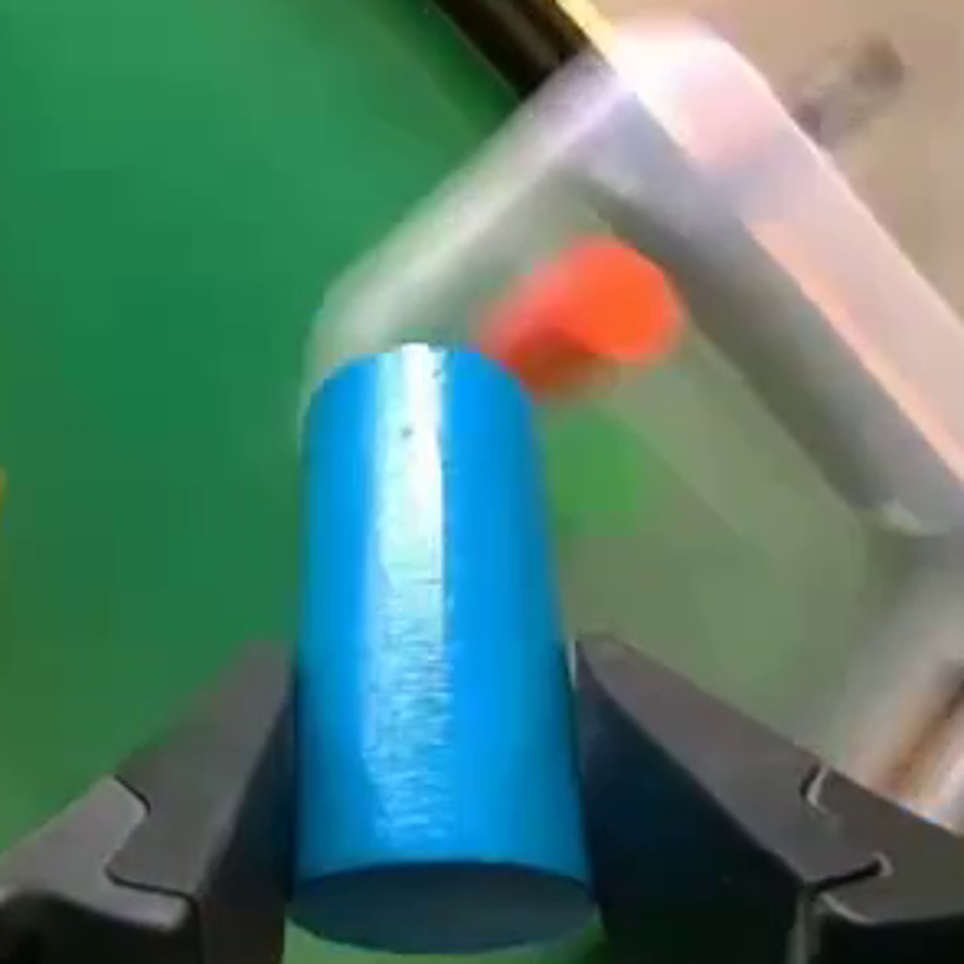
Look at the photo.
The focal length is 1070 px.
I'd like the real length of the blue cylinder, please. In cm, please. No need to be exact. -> 6
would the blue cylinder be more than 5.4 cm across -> no
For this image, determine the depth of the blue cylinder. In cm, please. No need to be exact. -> 9
